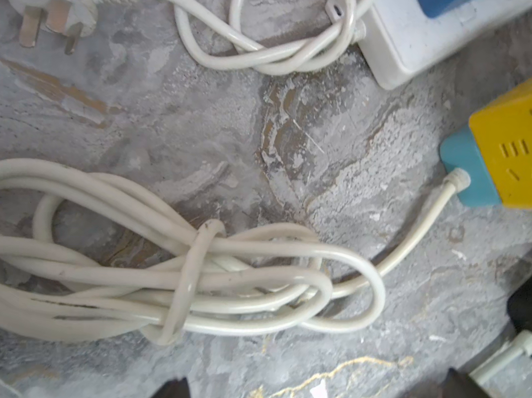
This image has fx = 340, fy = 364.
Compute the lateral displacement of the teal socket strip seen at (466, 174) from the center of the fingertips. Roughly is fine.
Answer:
96 mm to the right.
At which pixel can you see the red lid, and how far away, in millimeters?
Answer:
Not in the image.
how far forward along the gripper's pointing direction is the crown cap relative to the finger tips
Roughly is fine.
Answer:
Not in this picture.
